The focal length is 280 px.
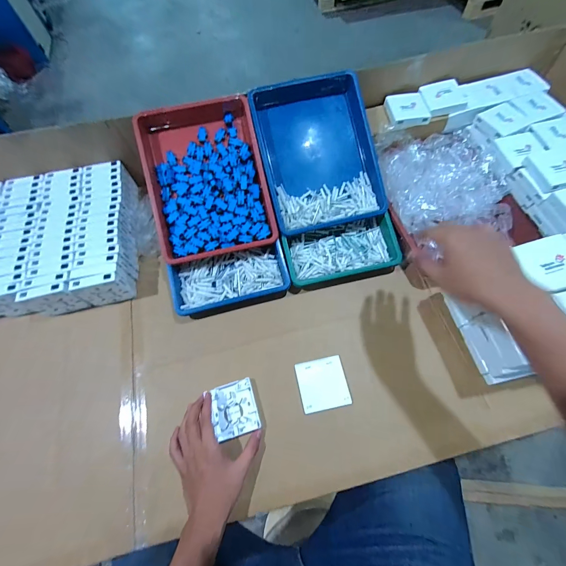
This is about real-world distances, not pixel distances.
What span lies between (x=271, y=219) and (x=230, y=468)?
1.465 ft

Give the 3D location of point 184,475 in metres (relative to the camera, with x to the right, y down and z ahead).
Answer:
(-0.158, 0.307, 0.447)

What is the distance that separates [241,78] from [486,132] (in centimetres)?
221.9

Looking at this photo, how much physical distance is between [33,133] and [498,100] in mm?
1032

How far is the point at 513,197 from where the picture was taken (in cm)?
59.0

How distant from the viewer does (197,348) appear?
1.901ft

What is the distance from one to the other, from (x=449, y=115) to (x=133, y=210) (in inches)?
30.44

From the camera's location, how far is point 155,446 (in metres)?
0.497

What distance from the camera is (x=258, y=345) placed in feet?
1.940

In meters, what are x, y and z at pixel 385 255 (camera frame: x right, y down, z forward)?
(0.221, -0.060, 0.605)

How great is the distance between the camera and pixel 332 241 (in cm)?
61.4

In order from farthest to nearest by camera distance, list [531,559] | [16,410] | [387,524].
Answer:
1. [531,559]
2. [16,410]
3. [387,524]

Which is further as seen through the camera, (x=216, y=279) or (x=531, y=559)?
(x=531, y=559)

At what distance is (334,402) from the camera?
0.501 metres

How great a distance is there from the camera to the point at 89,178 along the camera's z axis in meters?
0.639

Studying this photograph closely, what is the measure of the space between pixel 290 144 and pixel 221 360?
1.595 ft

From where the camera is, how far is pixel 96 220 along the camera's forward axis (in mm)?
592

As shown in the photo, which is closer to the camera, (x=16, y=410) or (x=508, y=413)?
(x=508, y=413)

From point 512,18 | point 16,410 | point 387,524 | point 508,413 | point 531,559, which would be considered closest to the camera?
point 387,524

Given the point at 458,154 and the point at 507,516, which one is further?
the point at 507,516

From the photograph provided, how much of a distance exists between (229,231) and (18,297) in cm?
41.5

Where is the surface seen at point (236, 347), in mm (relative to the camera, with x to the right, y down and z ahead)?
(-98, 136, 588)

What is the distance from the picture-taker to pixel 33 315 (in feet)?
1.935
